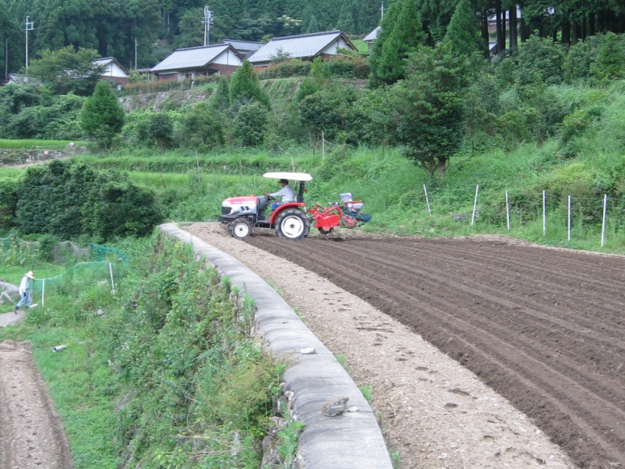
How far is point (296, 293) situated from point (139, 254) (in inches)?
459

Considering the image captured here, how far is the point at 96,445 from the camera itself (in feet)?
38.0

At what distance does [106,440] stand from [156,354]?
4.61 ft

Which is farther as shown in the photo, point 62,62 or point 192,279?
point 62,62

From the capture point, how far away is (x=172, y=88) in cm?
5804

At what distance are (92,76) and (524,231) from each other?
45447 mm

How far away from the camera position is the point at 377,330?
9164 millimetres

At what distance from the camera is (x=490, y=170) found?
78.2 ft

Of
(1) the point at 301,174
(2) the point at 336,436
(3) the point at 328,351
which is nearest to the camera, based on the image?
(2) the point at 336,436

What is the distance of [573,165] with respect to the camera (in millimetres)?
20321

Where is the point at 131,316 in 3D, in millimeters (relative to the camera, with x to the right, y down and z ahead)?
(-3377, 1538, 15154)

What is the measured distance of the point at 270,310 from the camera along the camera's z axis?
8904mm

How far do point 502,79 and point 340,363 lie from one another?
2638 centimetres

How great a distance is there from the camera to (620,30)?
121 ft

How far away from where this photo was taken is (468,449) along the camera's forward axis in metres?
5.67

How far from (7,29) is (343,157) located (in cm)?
5826

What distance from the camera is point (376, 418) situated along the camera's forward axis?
585 centimetres

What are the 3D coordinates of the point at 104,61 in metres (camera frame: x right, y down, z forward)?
(-17.33, -14.46, 67.17)

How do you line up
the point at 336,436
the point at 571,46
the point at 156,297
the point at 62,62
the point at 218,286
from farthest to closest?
1. the point at 62,62
2. the point at 571,46
3. the point at 156,297
4. the point at 218,286
5. the point at 336,436

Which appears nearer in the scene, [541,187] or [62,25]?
[541,187]

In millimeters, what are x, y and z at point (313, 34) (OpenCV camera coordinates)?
(43, -15483, 63404)

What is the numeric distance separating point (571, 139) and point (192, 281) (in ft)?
46.2

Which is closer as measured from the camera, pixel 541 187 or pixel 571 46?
pixel 541 187
